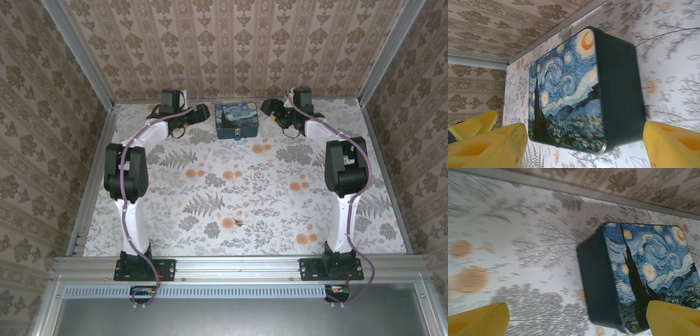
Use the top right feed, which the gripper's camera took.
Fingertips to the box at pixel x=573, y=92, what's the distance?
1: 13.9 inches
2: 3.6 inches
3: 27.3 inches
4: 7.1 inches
2: 3.6 inches
